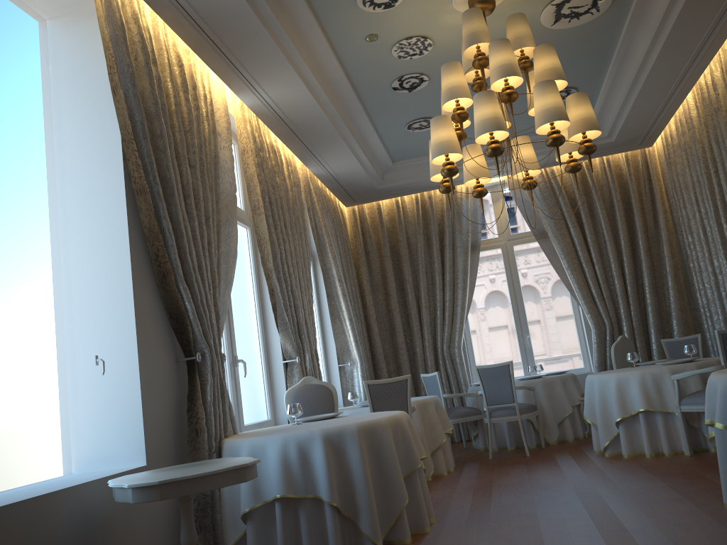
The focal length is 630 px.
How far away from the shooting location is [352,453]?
4174 mm

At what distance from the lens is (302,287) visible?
7.30 meters

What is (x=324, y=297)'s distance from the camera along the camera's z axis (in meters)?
9.39

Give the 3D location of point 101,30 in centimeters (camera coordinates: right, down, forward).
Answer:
(-180, -166, 433)

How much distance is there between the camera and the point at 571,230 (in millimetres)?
9848

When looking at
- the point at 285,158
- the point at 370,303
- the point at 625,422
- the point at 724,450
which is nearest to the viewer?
the point at 724,450

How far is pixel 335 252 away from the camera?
8970 millimetres

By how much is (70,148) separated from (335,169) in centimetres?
464

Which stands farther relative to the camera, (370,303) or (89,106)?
(370,303)

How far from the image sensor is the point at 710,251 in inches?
333

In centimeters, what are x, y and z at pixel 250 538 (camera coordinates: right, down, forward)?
(-73, 174, 411)

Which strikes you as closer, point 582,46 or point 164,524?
point 164,524

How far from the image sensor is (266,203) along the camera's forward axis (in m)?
6.81

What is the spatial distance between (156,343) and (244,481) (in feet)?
5.03

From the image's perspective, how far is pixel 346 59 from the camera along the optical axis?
21.0 ft

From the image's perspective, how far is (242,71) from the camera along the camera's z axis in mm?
5823

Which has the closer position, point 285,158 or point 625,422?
point 625,422

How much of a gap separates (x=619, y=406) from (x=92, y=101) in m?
5.50

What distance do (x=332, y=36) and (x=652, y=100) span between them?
14.4 feet

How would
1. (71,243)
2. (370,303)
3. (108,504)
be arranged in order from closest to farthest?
1. (108,504)
2. (71,243)
3. (370,303)

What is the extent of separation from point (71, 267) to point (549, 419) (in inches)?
236

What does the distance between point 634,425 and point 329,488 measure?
3.76 meters

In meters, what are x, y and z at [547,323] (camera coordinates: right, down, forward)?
(4.79, 1.32, 16.37)
